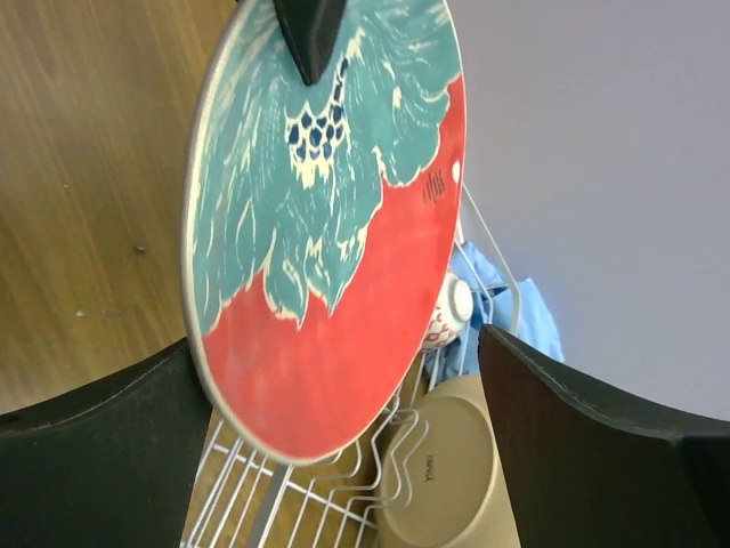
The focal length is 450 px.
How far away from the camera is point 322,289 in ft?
0.643

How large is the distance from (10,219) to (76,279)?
4.6 centimetres

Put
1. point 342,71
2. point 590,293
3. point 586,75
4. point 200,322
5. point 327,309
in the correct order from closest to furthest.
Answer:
point 200,322
point 342,71
point 327,309
point 586,75
point 590,293

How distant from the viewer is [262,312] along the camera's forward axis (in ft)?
0.521

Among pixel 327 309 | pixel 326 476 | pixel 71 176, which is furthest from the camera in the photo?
pixel 326 476

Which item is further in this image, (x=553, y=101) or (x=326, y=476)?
(x=553, y=101)

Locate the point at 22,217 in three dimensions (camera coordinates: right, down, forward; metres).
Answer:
(-0.196, -0.033, 0.251)

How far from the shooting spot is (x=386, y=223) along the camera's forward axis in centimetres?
23.9

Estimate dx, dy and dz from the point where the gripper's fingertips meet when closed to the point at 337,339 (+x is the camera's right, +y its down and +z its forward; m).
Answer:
(-0.008, 0.010, 0.060)

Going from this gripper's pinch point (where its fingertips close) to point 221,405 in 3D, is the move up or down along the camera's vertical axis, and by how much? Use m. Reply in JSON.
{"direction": "down", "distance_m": 0.019}

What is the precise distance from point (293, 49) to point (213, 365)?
9.7cm

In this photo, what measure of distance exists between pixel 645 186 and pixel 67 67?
0.648m

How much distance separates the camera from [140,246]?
0.304 metres

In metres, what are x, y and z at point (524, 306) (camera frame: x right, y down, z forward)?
(0.226, 0.044, 0.648)

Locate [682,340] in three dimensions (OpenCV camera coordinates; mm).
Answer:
(446, 91, 628)

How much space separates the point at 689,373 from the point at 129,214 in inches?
28.77

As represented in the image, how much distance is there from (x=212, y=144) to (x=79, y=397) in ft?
0.213

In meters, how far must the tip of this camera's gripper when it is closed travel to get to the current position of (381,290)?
0.093

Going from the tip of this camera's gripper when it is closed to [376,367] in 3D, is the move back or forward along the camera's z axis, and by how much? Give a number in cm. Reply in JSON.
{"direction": "forward", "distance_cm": 8.4}

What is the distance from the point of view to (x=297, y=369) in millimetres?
182

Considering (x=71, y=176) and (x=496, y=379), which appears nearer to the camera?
(x=496, y=379)

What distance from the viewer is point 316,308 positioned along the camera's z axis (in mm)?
195

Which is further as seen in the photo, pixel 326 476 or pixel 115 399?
pixel 326 476

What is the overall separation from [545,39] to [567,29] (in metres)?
0.029

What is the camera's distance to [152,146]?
318mm

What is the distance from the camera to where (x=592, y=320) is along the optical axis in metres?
0.686

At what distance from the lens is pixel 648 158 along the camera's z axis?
0.588 metres
